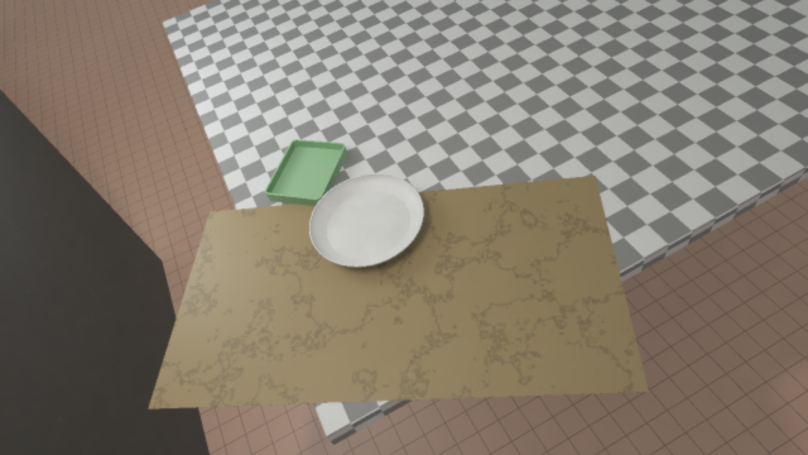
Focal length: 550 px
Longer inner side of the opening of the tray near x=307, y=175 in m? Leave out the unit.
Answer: 0.106
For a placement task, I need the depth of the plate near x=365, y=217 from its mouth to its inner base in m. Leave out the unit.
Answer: 0.014
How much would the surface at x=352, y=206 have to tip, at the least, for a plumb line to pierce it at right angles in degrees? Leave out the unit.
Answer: 0
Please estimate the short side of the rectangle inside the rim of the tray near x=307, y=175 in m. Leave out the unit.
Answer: 0.086
